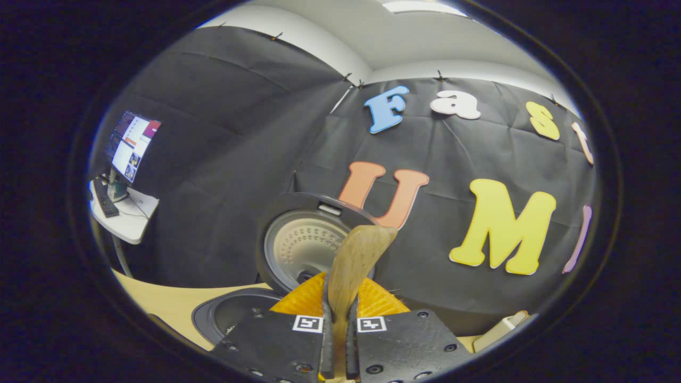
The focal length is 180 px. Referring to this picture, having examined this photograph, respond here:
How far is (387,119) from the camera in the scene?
73.5 centimetres

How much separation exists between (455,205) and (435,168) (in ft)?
0.56

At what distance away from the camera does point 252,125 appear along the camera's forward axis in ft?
2.29

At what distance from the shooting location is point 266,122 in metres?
0.74

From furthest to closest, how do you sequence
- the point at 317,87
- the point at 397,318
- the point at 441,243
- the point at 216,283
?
the point at 317,87 > the point at 216,283 > the point at 441,243 > the point at 397,318

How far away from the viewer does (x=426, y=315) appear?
0.210 ft

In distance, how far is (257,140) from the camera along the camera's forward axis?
0.72 m

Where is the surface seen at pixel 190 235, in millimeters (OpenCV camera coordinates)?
(-651, 143, 556)

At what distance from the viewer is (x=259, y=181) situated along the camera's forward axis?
29.21 inches

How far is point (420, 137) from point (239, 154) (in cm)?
79.3

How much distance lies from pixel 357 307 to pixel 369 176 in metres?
0.64

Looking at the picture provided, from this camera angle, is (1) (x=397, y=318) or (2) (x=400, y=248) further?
(2) (x=400, y=248)

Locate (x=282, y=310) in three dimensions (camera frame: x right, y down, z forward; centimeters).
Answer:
(-3.2, 6.7, 8.0)

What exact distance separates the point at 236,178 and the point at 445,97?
110.0 cm

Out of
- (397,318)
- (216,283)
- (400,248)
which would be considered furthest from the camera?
(216,283)

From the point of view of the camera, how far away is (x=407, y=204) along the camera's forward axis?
22.23 inches

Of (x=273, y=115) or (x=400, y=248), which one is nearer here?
(x=400, y=248)

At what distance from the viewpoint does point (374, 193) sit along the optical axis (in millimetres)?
647

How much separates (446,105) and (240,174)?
3.352ft

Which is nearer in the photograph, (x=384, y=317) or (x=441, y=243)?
(x=384, y=317)

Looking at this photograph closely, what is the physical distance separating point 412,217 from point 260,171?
67.5 cm

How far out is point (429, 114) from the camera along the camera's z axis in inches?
24.16

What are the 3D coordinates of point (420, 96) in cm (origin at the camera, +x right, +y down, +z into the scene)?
(43.4, -66.3, 66.5)
